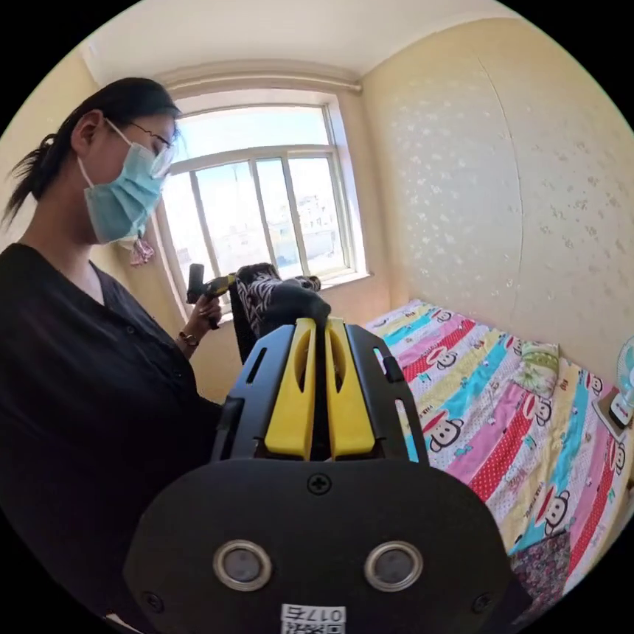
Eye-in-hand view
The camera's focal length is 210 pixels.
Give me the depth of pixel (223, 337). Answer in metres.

1.51

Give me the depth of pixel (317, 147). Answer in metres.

1.55

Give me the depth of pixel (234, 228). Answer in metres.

1.51

